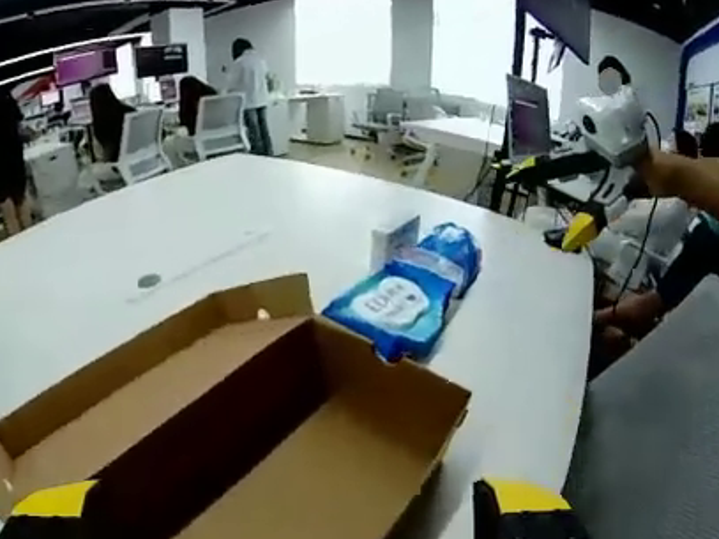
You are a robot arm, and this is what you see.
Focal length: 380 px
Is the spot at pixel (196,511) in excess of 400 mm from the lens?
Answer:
Nope
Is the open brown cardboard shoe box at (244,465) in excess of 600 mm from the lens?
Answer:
Nope
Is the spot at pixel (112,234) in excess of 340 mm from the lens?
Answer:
Yep
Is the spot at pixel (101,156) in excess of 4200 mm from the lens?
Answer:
Nope
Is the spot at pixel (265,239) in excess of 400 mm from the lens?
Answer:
Yep
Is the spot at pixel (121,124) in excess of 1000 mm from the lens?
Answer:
Yep
